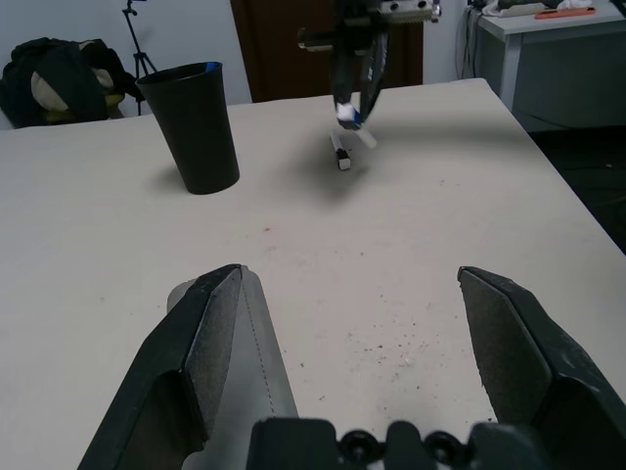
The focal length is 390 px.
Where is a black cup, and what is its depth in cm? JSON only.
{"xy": [183, 95], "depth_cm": 33.3}
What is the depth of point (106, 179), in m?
0.477
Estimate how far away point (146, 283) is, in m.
0.286
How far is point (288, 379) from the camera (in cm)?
19.9
